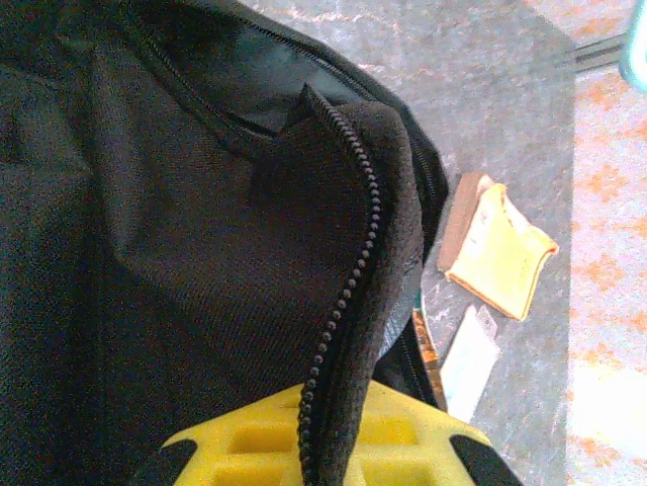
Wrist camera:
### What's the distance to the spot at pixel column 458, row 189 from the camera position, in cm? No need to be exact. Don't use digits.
forty-one centimetres

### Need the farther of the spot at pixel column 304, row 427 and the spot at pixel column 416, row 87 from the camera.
the spot at pixel column 416, row 87

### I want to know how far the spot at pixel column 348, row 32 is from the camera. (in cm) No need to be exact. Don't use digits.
thirty-one centimetres

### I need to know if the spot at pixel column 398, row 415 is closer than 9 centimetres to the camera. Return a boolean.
true

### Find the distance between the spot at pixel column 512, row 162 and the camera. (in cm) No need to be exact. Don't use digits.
forty-eight centimetres

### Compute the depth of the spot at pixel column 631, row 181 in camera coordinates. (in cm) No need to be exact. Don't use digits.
fifty-nine centimetres

